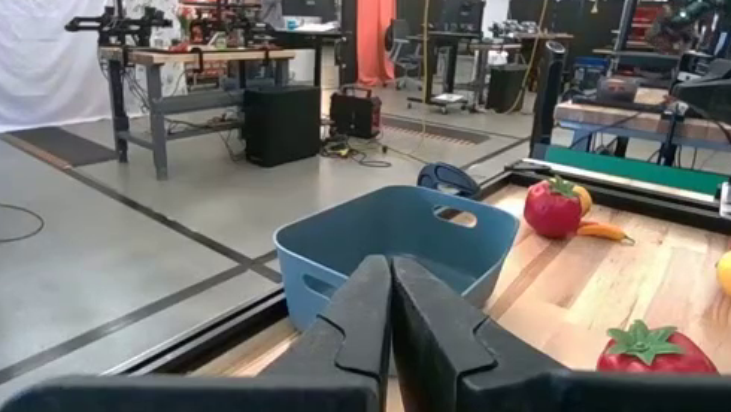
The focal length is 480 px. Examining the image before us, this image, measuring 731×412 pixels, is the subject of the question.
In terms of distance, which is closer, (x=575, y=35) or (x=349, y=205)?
(x=349, y=205)

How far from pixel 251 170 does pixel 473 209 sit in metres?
3.489

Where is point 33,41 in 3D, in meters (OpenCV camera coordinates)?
(-3.039, -1.508, 4.247)

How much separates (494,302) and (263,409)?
1.482 ft

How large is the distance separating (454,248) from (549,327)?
0.114 meters

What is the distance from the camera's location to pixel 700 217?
0.667m

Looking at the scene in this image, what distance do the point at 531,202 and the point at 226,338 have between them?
0.409 metres

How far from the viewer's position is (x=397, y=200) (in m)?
0.512

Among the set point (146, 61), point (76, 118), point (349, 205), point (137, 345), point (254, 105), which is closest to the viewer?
point (349, 205)

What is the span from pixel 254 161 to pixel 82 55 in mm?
2208

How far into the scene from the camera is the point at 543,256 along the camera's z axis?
55.9 centimetres

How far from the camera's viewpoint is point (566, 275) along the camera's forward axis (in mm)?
519

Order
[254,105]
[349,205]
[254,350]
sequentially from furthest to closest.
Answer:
[254,105] > [349,205] > [254,350]

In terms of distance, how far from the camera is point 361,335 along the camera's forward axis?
6.8 centimetres

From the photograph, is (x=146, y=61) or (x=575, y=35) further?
(x=575, y=35)

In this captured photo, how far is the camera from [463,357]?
6.3cm

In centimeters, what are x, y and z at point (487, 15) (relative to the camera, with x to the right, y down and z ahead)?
(139.7, -219.6, 556.5)

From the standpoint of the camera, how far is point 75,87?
4.607 metres

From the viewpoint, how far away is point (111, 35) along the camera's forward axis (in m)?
3.604

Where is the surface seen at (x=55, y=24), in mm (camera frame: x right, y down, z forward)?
(-2884, -1687, 4328)

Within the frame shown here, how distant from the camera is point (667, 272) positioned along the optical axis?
1.757 ft

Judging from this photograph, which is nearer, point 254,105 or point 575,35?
point 254,105

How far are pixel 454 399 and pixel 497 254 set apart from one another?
0.416 meters
